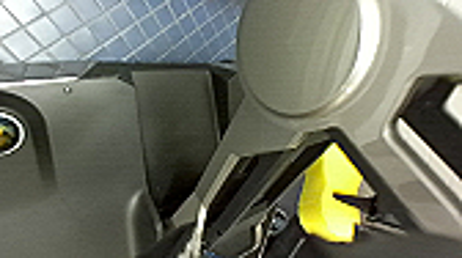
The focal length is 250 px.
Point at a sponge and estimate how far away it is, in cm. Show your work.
Location: (325, 207)
Opposite edges: (304, 190), (356, 193)
Size in pixels = √((356 − 304)² + (193 − 190)²) = 52 px
Actual size ≈ 10.8 cm
Depth = focal length × actual size / size in pixels = 250 × 10.8 / 52 = 51.9 cm
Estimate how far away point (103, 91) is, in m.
0.354
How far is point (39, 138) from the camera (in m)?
0.313
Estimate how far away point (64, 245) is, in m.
0.350
